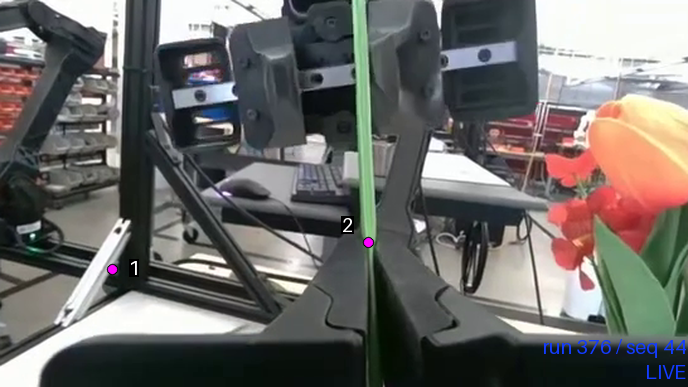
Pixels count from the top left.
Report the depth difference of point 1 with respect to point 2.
471 mm.

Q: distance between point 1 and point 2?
587 mm.

